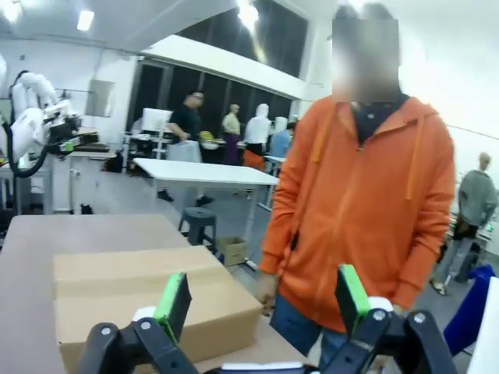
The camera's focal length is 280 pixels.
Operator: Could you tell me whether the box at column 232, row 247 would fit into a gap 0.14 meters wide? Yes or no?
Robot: No.
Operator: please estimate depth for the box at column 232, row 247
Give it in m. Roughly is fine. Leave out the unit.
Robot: 2.4
